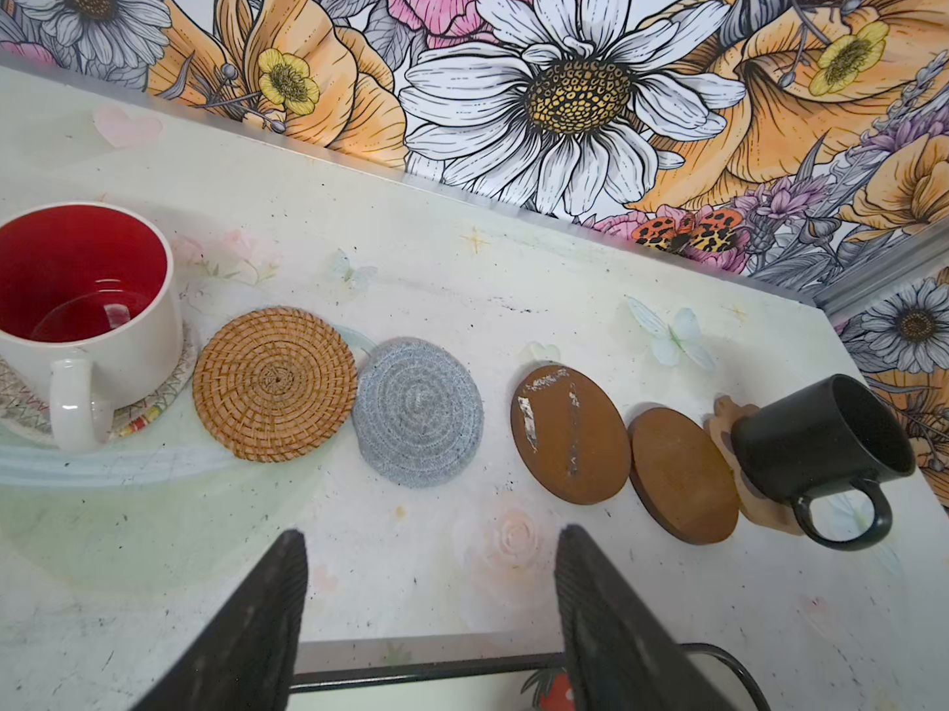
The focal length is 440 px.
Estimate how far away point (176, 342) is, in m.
0.272
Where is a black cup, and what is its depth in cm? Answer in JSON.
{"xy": [824, 442], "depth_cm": 36.3}
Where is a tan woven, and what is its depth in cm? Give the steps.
Position in the image: (277, 376)
Endpoints: (225, 326), (323, 441)
Apparent span = √((323 − 225)² + (441 − 326)²) = 151 px
Physical span ≈ 10.5 cm
Depth = focal length × physical span ÷ apparent span = 440 × 10.5 ÷ 151 = 30.6 cm
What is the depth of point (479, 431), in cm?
34.3
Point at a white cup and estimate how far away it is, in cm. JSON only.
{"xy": [72, 300], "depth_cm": 27.6}
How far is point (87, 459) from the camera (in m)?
0.252
